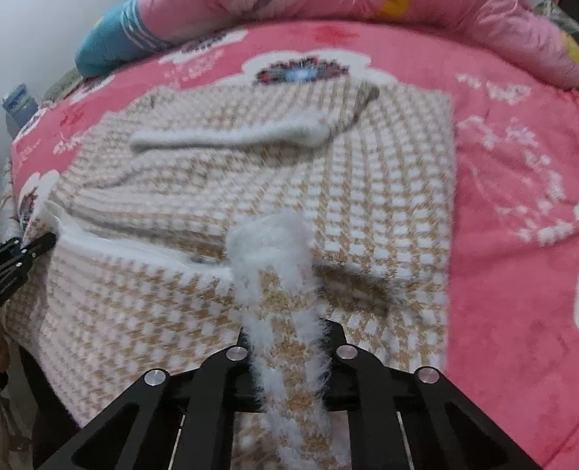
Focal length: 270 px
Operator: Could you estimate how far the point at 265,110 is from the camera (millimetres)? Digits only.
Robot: 212
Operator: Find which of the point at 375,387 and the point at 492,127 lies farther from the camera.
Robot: point at 492,127
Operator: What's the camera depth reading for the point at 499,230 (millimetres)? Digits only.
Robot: 159
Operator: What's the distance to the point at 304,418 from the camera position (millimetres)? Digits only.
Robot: 61
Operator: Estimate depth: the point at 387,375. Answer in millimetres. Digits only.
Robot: 65
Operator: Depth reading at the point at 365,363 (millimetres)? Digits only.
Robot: 72
